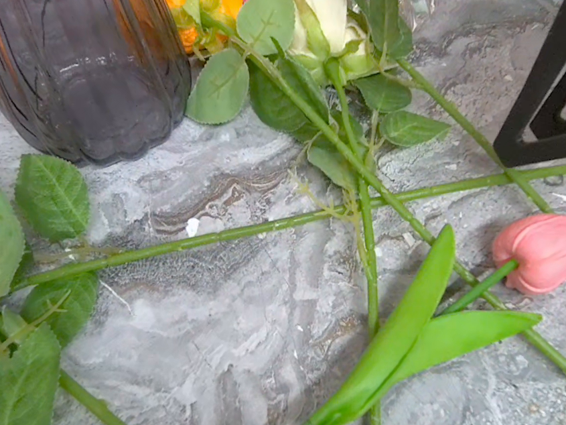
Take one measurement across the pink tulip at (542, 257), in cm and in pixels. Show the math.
Real size ≈ 3.4 cm
Edge pixels: (520, 220), (559, 284)
Apparent size = √((559 - 520)² + (284 - 220)²) = 75 px
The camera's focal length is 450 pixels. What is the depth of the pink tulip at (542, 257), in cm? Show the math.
Depth = focal length × real size / apparent size = 450 × 3.4 / 75 = 20.4 cm
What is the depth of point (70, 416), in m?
0.193
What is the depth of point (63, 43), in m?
0.194
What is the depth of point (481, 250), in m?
0.245
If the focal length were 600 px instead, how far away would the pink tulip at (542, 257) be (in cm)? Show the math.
Depth = focal length × real size / apparent size = 600 × 3.4 / 75 = 27.2 cm
